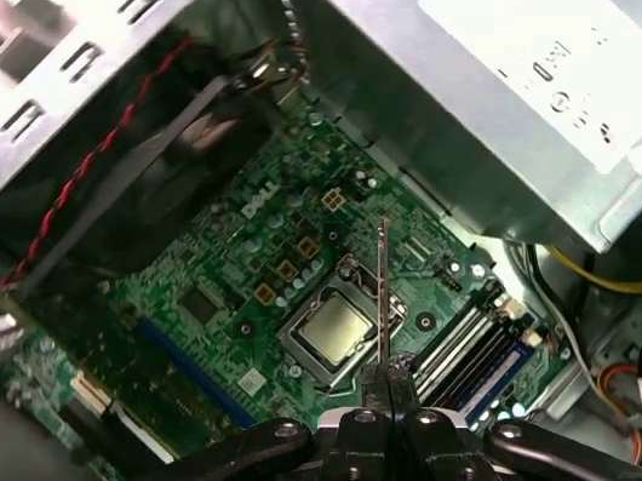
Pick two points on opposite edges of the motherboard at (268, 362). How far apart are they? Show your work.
Physical size ≈ 18.3 cm
Opposite edges: (164, 446), (442, 224)
Apparent size = √((442 − 164)² + (446 − 224)²) = 356 px
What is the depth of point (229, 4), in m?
0.182
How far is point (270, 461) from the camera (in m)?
0.092
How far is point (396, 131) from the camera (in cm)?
22.4
